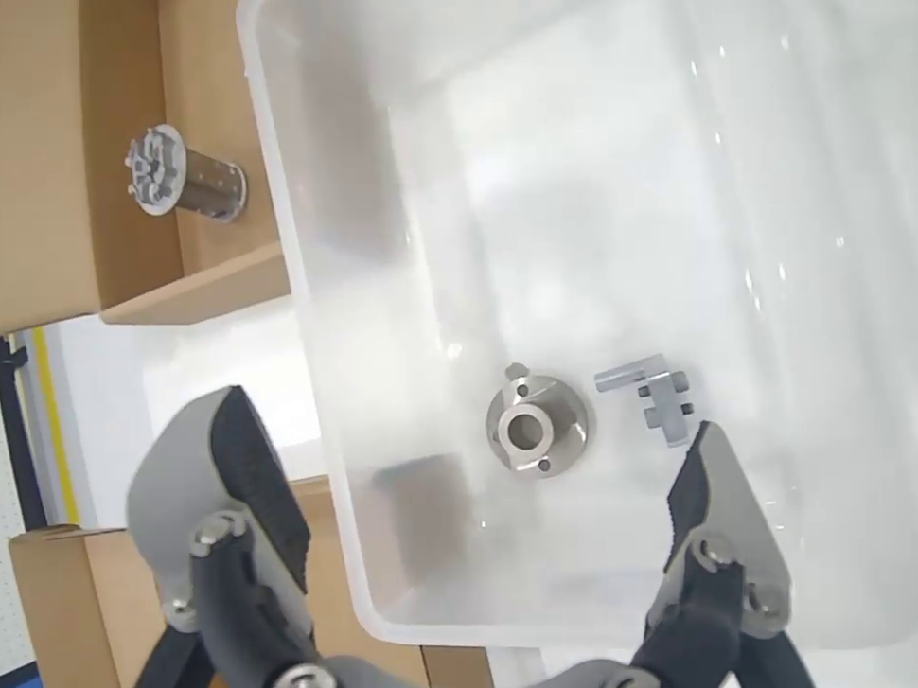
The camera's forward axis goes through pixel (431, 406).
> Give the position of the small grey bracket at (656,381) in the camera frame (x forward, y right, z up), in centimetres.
21.2, 9.8, 1.0
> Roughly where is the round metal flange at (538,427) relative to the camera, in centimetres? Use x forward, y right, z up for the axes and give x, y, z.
23.1, 4.6, -1.2
